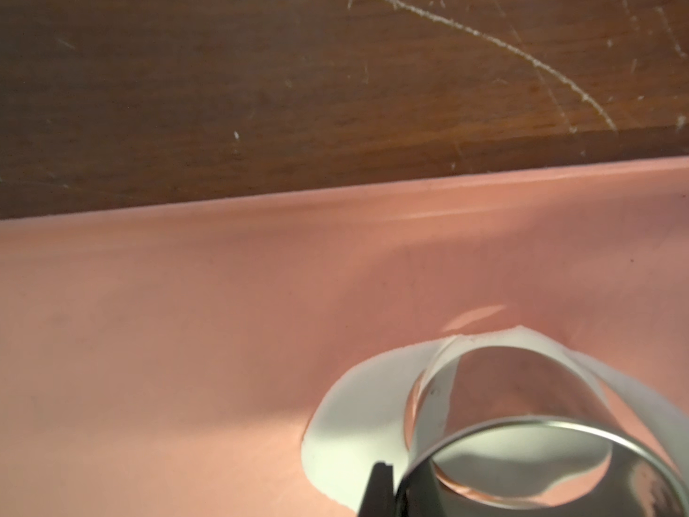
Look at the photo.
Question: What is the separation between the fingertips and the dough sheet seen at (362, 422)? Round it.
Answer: 0.02 metres

